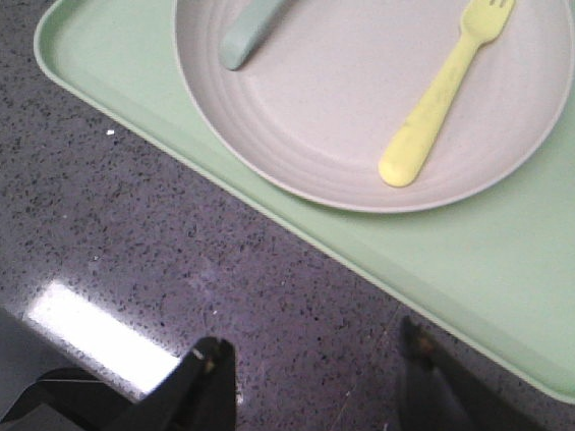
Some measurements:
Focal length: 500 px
| L/R of the fork at x=484, y=17 w.r.t. gripper | right |
| delta to the plate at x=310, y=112 (gripper frame) | 1 mm to the left, then 34 mm up, then 200 mm forward |
| Hand cam up/down from the gripper's centerline for the fork at x=484, y=17 | up |
| TCP advance needed to reach the fork at x=484, y=17 | 240 mm |
